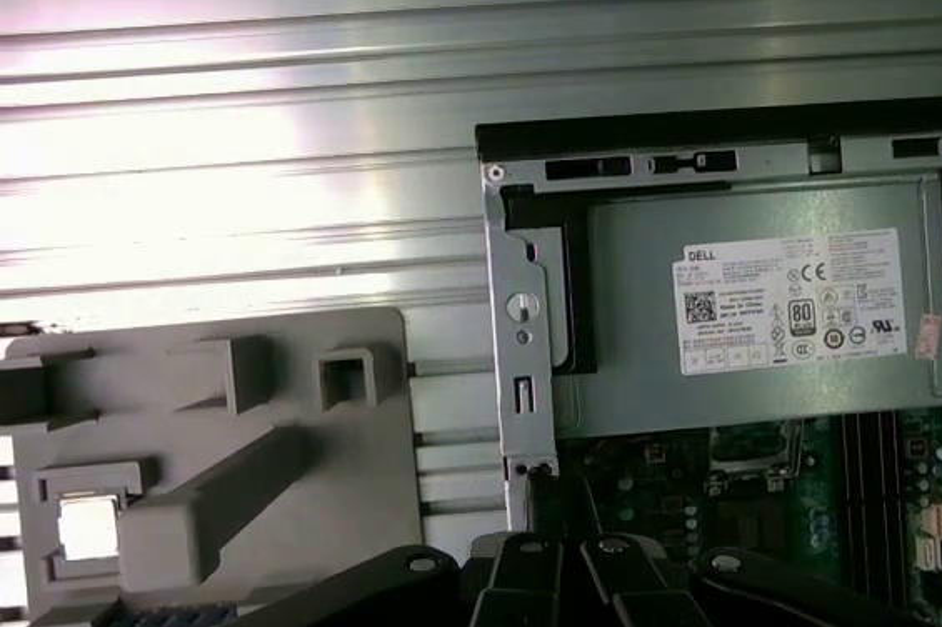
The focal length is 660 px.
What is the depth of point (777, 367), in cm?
22.0
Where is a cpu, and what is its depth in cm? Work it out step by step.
Location: (89, 527)
Endpoints: (87, 497), (87, 559)
Span in the image = 559 - 497 = 62 px
True span ≈ 3.3 cm
Distance = focal length · true span / span in the image = 660 · 3.3 / 62 = 35.1 cm
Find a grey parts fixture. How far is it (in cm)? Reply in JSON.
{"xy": [252, 382], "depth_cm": 34.6}
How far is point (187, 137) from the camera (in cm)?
36.8
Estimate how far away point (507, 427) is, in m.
0.20
